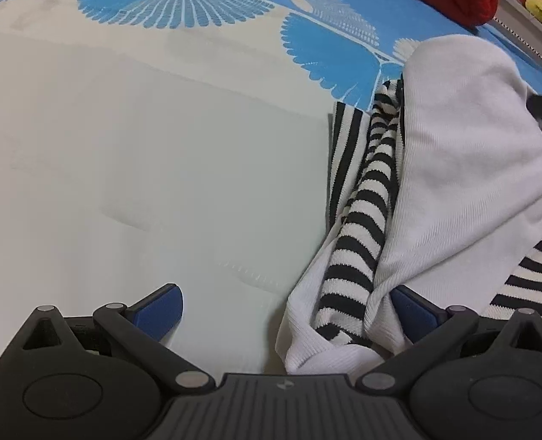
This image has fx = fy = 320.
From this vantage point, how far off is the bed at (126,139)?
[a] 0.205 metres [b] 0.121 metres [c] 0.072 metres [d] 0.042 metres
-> [a]
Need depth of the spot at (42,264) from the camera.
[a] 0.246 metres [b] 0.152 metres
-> [b]
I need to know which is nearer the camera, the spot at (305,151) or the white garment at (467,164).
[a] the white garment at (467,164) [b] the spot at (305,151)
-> [a]
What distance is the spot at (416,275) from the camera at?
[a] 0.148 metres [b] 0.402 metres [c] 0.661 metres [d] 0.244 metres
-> [a]
